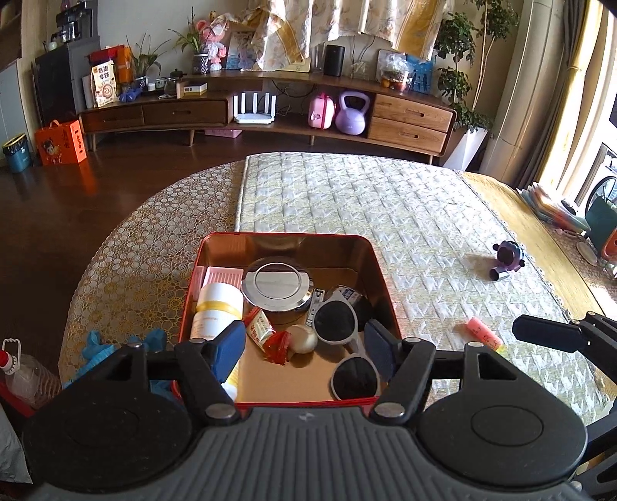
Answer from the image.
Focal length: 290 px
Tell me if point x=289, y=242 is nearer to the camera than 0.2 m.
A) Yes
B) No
B
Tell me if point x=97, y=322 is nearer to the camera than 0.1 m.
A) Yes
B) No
B
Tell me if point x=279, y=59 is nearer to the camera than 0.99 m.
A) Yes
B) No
B
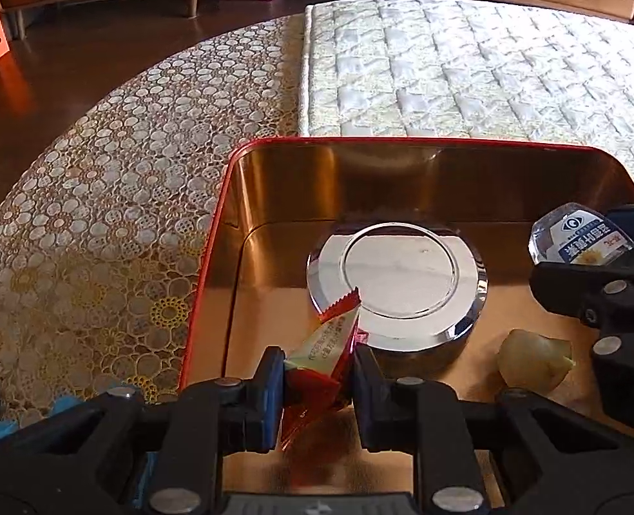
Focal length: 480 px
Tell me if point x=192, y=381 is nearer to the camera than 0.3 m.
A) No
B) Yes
B
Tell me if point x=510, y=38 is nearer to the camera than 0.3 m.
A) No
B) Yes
A
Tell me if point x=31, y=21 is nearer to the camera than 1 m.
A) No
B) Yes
A
